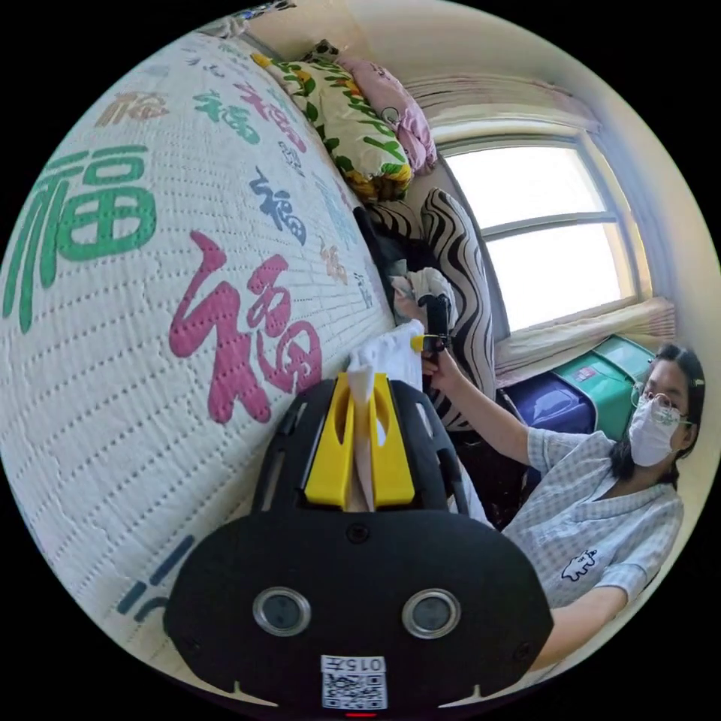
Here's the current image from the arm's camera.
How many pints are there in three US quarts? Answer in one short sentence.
There are six US pints in three US quarts.
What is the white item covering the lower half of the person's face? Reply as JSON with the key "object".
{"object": "face mask"}
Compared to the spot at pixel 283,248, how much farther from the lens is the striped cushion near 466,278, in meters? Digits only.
0.487
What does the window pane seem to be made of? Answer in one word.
Glass
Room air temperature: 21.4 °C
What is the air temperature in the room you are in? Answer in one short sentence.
The air temperature in the room is 21.4 °C.
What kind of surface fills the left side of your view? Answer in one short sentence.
It is a white quilted cover printed with colourful Chinese characters.
